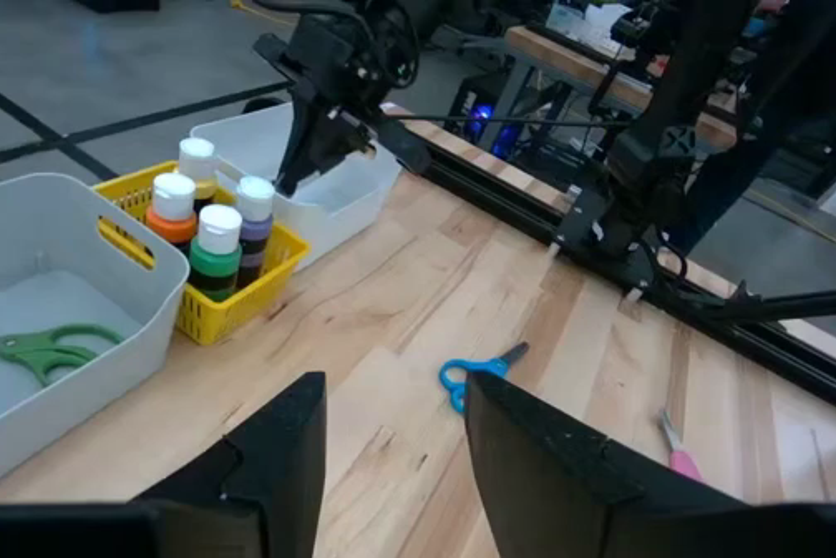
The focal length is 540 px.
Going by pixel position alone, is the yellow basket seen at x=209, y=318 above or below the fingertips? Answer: above
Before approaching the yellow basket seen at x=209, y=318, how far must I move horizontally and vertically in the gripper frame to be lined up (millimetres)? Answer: 109 millimetres to the left, then 77 millimetres down
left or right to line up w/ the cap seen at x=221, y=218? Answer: left
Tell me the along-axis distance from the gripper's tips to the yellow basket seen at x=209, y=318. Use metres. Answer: 0.241 metres
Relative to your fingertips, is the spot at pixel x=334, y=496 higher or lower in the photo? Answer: lower
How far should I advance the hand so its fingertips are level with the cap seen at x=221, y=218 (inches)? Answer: 9.7 inches
